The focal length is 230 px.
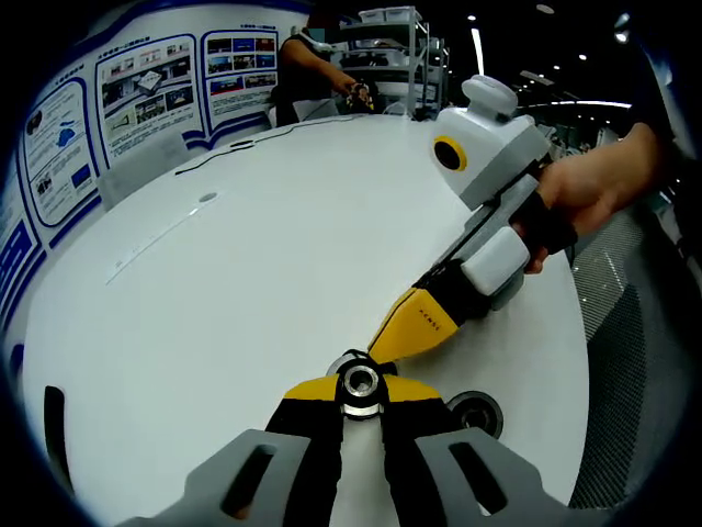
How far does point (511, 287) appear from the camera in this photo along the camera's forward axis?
102 mm

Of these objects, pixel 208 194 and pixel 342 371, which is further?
pixel 208 194

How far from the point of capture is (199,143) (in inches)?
60.26

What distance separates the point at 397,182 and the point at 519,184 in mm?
298

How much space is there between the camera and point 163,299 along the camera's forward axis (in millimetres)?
185

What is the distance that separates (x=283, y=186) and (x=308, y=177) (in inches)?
2.09

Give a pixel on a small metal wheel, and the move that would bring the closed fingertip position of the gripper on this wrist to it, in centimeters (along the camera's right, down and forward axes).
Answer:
[361,382], offset (0.0, 1.0, 1.2)

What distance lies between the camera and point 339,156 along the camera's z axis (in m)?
0.496

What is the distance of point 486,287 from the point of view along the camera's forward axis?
9.1 cm

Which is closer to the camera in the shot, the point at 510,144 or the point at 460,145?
the point at 510,144

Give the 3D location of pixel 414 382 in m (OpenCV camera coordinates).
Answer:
(0.026, 0.052, 0.095)

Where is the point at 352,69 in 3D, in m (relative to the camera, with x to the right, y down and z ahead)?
(-0.035, -1.989, 1.685)

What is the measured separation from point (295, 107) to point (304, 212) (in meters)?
1.276

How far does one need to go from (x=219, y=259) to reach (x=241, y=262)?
3.3 cm

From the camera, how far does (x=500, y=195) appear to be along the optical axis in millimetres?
121

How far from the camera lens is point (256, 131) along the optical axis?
6.654ft

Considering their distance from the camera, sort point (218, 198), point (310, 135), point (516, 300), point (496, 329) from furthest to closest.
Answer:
1. point (310, 135)
2. point (218, 198)
3. point (516, 300)
4. point (496, 329)

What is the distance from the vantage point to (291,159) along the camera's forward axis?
494 millimetres
